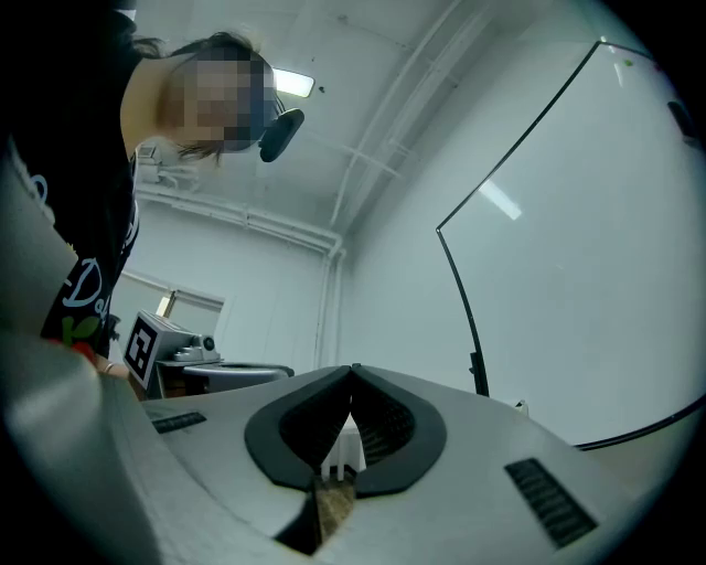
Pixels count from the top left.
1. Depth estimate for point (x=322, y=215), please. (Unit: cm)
228.8 centimetres
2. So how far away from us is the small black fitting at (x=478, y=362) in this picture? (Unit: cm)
37.2 centimetres
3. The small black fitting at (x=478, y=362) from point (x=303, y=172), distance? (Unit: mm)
2370 millimetres
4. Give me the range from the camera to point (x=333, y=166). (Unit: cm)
177.3 centimetres
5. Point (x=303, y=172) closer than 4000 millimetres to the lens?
yep
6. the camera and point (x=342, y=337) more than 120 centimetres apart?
yep
